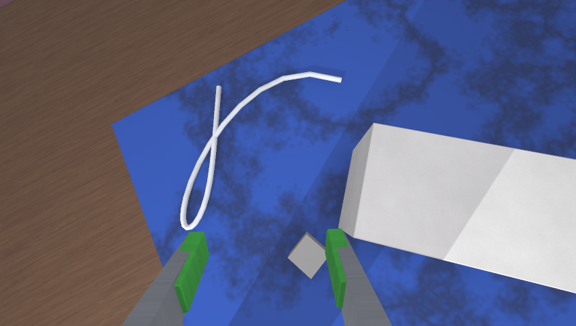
By my estimate, the block at (308, 255) is 9 inches from the camera.
Seen from the camera, the box at (465, 203) lies at a depth of 7 inches.
For the point at (532, 24) versus the point at (128, 216), the deeper object is the point at (128, 216).
Looking at the point at (45, 323) and the point at (284, 52), the camera sits closer to the point at (284, 52).
From the lens, the point at (338, 27) is about 13 inches away.
The point at (491, 225) lies at roughly 7 inches from the camera.
The camera is separated from the point at (170, 89) by 47 inches.
Between the block at (308, 255) and the box at (465, 203), the distance is 6 inches.
